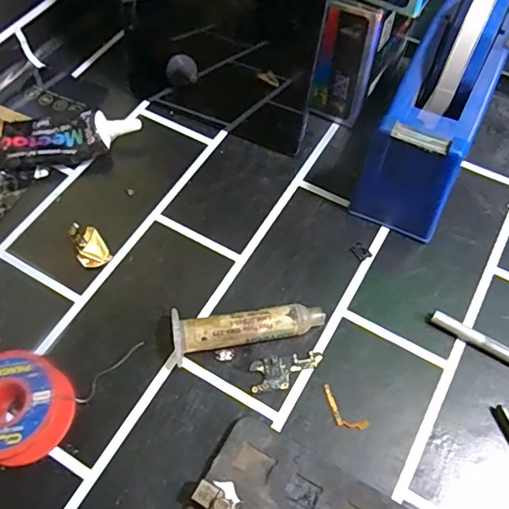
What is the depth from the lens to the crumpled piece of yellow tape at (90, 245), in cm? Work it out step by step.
Edges: (74, 222), (97, 268)
True span across the line of sight: about 3.4 cm
Span in pixels = sqrt((97 - 74)^2 + (268 - 222)^2) = 51 px
Focal length: about 500 px
Depth = focal length * true span / span in pixels = 500 * 3.4 / 51 = 33.3 cm
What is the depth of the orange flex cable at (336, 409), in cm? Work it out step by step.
Edges: (323, 387), (366, 428)
True span across the line of sight: about 3.3 cm
Span in pixels = sqrt((366 - 323)^2 + (428 - 387)^2) = 59 px
Depth = focal length * true span / span in pixels = 500 * 3.3 / 59 = 28.0 cm
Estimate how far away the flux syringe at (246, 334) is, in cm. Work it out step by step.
Edges: (171, 329), (324, 323)
True span across the line of sight: about 8.8 cm
Span in pixels = sqrt((324 - 171)^2 + (329 - 323)^2) = 153 px
Depth = focal length * true span / span in pixels = 500 * 8.8 / 153 = 28.8 cm
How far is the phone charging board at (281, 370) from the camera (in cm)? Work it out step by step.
Edges: (248, 368), (323, 358)
True span across the line of sight: about 4.3 cm
Span in pixels = sqrt((323 - 248)^2 + (368 - 358)^2) = 76 px
Depth = focal length * true span / span in pixels = 500 * 4.3 / 76 = 28.3 cm
